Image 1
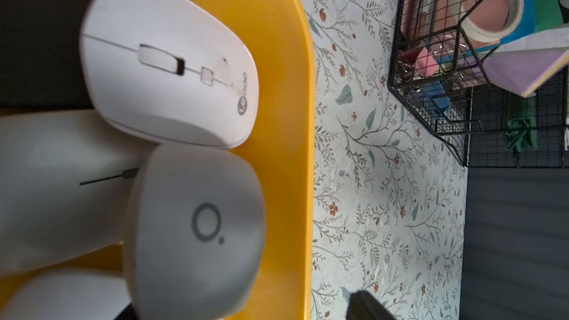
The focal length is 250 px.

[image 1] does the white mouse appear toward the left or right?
left
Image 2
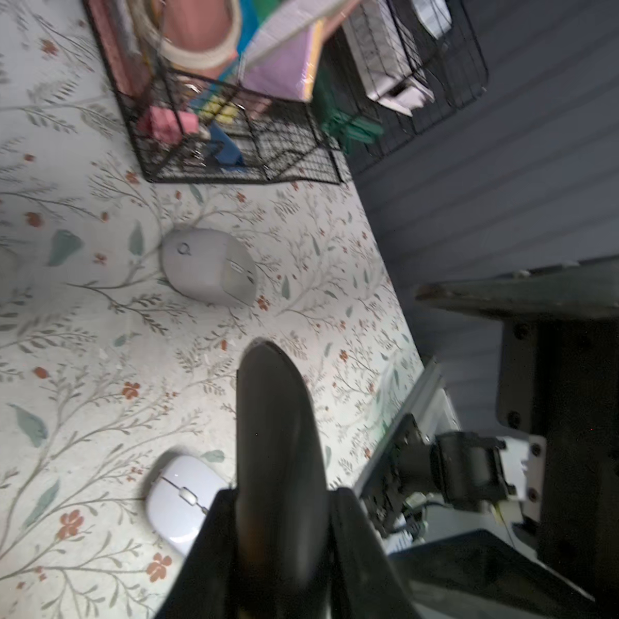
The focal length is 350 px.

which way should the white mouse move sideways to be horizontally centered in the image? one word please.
right
